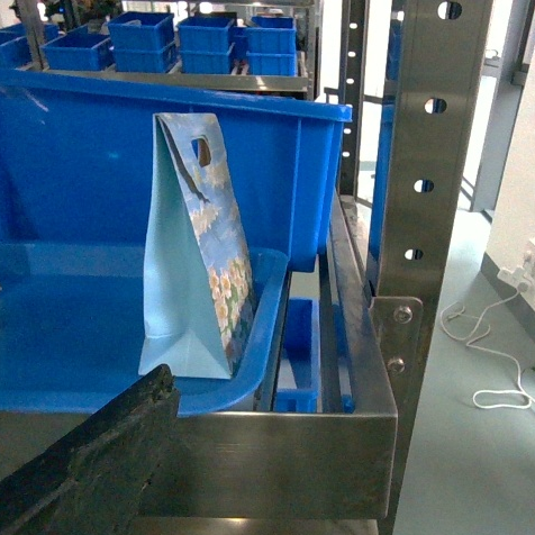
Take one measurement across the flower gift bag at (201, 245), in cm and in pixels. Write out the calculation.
Physical size: about 17.6 cm
Endpoints: (195, 377), (207, 114)
Apparent size = sqrt((207 - 195)^2 + (377 - 114)^2) = 263 px
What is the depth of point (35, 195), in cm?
43.4
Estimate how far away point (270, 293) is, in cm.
34.4
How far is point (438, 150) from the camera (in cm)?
27.7
